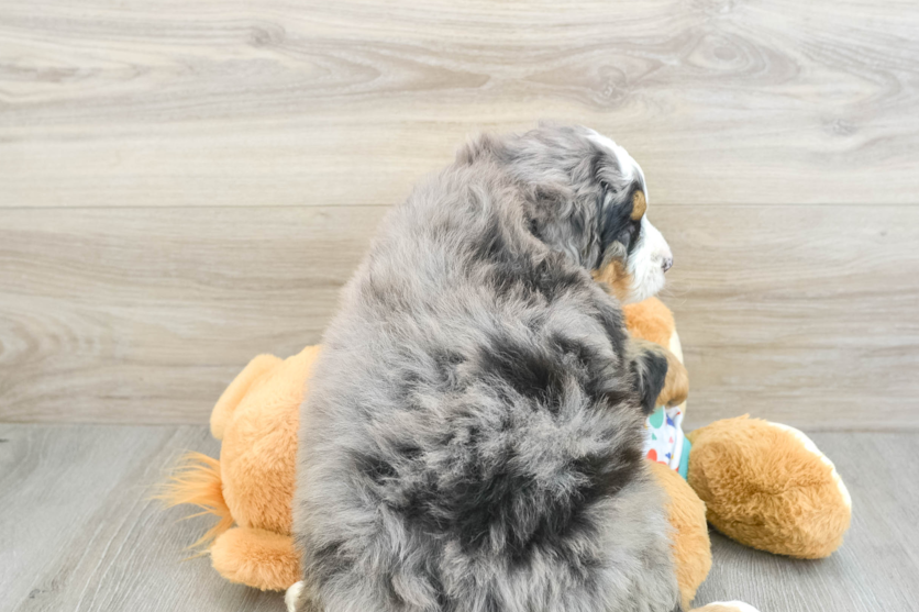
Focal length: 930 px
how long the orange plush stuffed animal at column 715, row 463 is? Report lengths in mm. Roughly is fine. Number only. 380
